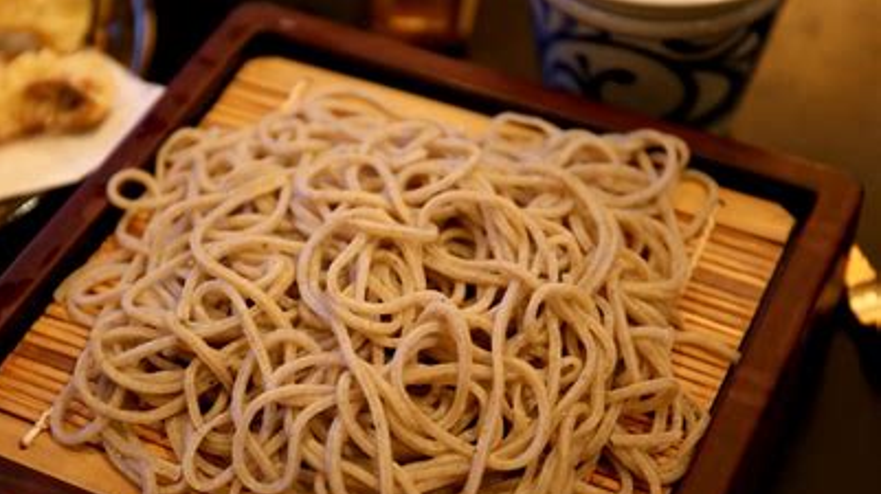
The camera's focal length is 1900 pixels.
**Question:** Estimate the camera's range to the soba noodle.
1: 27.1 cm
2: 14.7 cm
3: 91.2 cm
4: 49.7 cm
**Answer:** 4

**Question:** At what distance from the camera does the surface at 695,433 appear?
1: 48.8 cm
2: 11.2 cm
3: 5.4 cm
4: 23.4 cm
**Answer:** 1

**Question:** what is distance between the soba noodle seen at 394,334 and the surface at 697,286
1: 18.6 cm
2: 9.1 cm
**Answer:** 2

